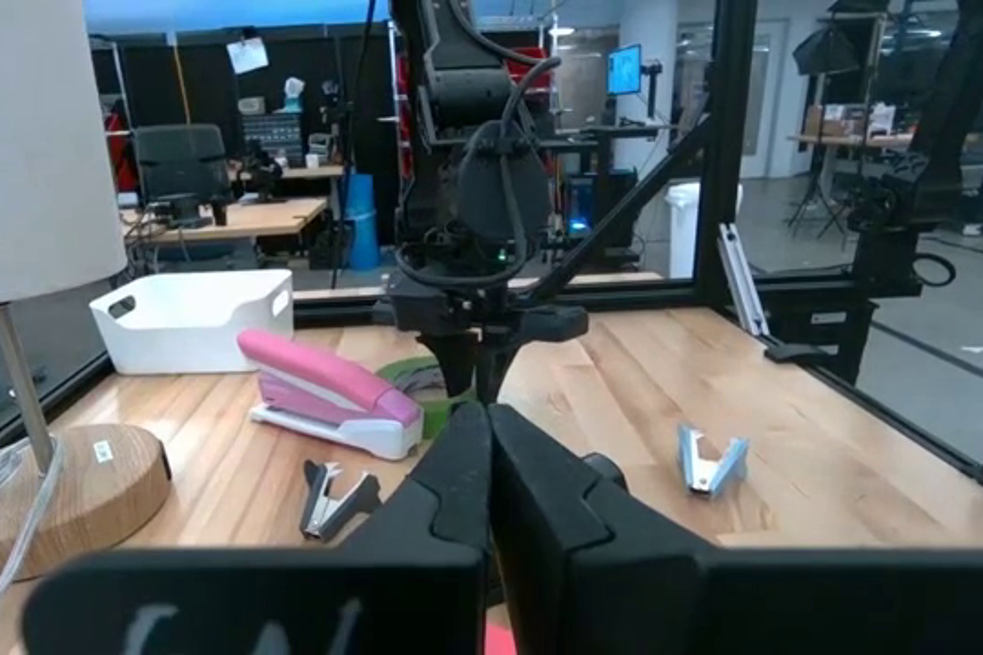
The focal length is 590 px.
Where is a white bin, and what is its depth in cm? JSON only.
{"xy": [179, 333], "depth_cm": 60.9}
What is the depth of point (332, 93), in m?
4.89
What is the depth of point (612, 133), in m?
3.97
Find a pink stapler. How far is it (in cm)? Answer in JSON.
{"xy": [332, 401], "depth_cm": 47.3}
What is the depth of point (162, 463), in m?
0.43
